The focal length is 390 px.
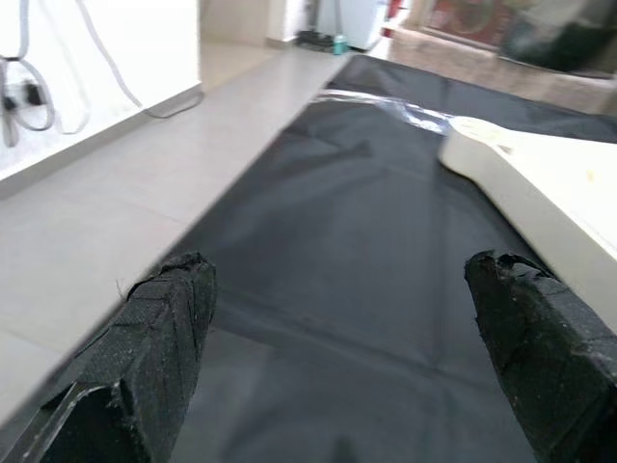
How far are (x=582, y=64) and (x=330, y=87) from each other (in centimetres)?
71.5

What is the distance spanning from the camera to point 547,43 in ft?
2.72

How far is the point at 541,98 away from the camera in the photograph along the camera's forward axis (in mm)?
874

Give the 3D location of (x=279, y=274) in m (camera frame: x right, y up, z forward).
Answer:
(-0.016, -0.024, 0.210)

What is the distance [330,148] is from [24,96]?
4.227 feet

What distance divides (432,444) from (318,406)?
4.6 centimetres

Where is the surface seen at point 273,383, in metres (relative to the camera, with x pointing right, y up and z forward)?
(-0.015, -0.063, 0.161)

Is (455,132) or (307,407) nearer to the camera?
(307,407)

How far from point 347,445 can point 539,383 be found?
0.311 feet

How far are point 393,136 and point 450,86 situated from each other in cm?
24.6

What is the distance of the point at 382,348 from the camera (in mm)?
184

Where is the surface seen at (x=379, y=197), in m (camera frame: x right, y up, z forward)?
(0.051, 0.023, 0.288)

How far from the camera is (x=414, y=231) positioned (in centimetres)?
26.2

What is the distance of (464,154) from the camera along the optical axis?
33.2 cm

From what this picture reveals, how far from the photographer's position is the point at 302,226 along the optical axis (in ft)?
0.81

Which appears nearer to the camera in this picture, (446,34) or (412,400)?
(412,400)

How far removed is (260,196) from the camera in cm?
26.3

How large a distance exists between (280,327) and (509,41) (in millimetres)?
915

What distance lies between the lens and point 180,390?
79mm

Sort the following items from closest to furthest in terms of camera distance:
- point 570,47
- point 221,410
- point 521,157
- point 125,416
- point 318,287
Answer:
point 125,416 → point 221,410 → point 318,287 → point 521,157 → point 570,47

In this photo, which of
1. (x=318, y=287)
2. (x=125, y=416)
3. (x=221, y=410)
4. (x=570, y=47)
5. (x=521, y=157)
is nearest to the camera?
(x=125, y=416)

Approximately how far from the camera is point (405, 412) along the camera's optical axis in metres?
0.16

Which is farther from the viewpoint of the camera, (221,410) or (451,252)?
(451,252)
